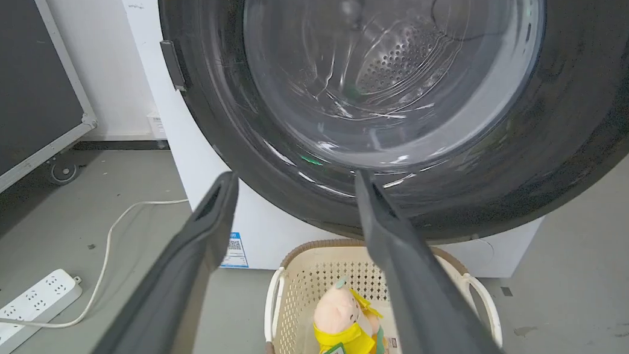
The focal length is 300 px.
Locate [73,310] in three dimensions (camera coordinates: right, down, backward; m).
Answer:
(-0.521, 0.289, -0.610)

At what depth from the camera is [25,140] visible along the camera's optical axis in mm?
790

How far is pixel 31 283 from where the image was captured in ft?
2.190

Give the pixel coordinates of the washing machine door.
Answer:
(585,103)

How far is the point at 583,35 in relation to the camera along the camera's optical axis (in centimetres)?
28.4

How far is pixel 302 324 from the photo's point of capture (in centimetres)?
51.5

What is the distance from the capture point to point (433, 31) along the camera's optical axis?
0.369m

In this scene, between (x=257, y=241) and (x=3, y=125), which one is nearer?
(x=257, y=241)

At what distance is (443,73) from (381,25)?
107 millimetres

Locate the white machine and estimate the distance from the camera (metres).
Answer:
[187,145], 0.451 metres

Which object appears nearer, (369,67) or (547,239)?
(369,67)

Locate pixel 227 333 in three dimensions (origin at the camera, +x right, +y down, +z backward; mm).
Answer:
(-167, 296, -559)

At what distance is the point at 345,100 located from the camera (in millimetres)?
433

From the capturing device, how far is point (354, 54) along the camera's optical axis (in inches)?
15.56

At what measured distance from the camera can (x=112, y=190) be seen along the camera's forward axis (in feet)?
3.134

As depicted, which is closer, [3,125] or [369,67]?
[369,67]

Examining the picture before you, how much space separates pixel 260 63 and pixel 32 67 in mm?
884

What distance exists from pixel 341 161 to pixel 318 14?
0.665ft

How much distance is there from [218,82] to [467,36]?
32.1 cm
